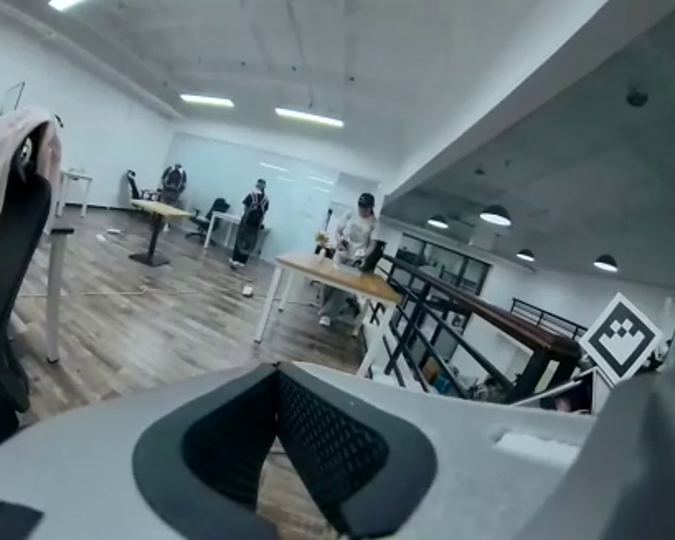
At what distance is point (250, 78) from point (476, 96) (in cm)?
450.6

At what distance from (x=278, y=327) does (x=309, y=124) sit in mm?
4547

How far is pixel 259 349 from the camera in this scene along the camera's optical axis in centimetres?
196.2

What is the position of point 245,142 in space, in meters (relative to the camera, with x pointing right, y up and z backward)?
(-2.056, 2.956, -5.024)

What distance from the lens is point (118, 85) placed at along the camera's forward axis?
2.939 m

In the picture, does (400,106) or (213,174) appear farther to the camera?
(213,174)

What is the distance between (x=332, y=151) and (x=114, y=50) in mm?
4810

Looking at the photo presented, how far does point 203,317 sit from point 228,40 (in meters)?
4.499

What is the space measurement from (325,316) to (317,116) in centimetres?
325.9

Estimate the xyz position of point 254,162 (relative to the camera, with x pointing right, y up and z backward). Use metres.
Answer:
(-1.805, 2.435, -5.082)

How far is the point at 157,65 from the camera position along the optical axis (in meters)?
3.254

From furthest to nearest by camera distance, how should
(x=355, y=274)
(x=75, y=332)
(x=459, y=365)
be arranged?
(x=459, y=365), (x=355, y=274), (x=75, y=332)

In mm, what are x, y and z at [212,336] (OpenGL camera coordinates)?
(-983, -560, -1831)

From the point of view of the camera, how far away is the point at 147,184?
15.892ft

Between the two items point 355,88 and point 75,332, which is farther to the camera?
point 355,88

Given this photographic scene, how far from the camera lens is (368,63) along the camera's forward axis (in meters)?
3.218

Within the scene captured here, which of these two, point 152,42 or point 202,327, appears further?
point 152,42

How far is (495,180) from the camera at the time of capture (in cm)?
484.8

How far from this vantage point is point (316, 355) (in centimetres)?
223.2

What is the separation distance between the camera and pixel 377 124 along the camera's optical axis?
4.931 m

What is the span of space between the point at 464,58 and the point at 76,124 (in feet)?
19.935

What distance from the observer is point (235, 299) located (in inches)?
106.24

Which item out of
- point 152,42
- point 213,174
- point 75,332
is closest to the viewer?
point 75,332
